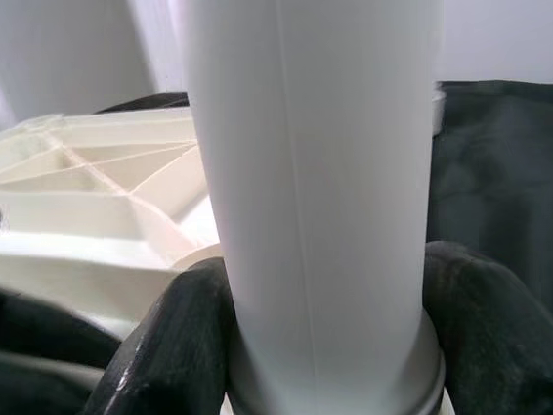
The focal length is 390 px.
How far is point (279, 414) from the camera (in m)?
0.07
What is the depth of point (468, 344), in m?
0.07
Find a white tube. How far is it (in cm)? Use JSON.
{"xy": [312, 92], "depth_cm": 5.4}
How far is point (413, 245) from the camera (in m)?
0.06
